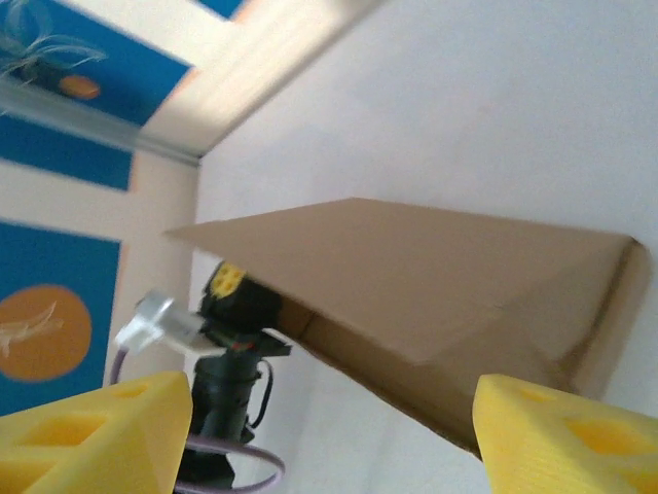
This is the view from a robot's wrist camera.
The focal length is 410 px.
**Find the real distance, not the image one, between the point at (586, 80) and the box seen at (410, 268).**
25.4cm

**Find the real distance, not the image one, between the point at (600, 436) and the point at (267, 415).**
54.8cm

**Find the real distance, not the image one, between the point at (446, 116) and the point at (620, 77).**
15.5cm

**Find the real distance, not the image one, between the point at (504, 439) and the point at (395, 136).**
43.8cm

